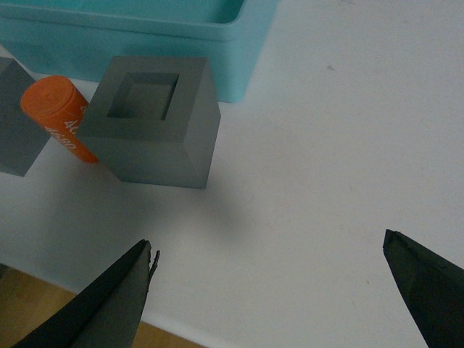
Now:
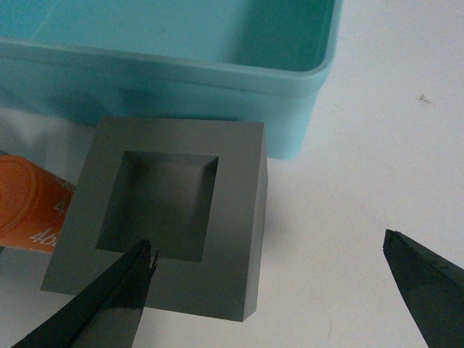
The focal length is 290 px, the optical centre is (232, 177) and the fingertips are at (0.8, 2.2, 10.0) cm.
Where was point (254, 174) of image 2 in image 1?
[197, 83]
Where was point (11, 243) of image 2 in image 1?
[53, 126]
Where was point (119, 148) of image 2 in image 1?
[122, 71]
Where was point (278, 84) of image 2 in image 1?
[212, 31]
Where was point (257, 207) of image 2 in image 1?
[198, 103]
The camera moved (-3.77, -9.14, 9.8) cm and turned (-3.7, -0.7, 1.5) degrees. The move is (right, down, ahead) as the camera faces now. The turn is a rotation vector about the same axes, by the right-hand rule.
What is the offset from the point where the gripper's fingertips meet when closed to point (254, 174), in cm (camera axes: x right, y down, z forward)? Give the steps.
Same point in image 1: (197, 83)
Lens distortion: small
Without the rotation = (197, 83) rotated by (3.7, 0.7, -1.5) degrees = (197, 63)
Disparity in y = 63 - 174 = -111 px
Pixels from centre = 63 - 177 = -114 px
Depth = (focal length * move down - pixels from centre * move ahead) / disparity = (290 * (-9.14) - (-114) * 9.8) / (-111) = (-2650.6 - (-1117.2)) / (-111) = -1533.4 / (-111) = 13.8 cm
Right of the camera = (x - centre x) * depth / focal length = (254 - 232) * 13.8 / 290 = 1.0 cm
Down from the camera = (y - centre y) * depth / focal length = (174 - 177) * 13.8 / 290 = -0.1 cm
Offset = (right, down, depth) - fingertips = (1.0, -0.1, 13.8) - (0.8, 2.2, 10.0) = (0.2, -2.3, 3.8) cm
Would closing now pinch that exact spot? no
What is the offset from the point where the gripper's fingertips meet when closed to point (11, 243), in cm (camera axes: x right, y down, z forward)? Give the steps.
Same point in image 1: (53, 126)
Lens distortion: small
Without the rotation = (53, 126) rotated by (3.7, 0.7, -1.5) degrees = (54, 112)
Disparity in y = 112 - 243 = -131 px
Pixels from centre = 112 - 177 = -65 px
Depth = (focal length * move down - pixels from centre * move ahead) / disparity = (290 * (-9.14) - (-65) * 9.8) / (-131) = (-2650.6 - (-637)) / (-131) = -2013.6 / (-131) = 15.4 cm
Right of the camera = (x - centre x) * depth / focal length = (11 - 232) * 15.4 / 290 = -11.7 cm
Down from the camera = (y - centre y) * depth / focal length = (243 - 177) * 15.4 / 290 = 3.5 cm
Offset = (right, down, depth) - fingertips = (-11.7, 3.5, 15.4) - (0.8, 2.2, 10.0) = (-12.5, 1.3, 5.4) cm
Would closing now pinch that exact spot? no
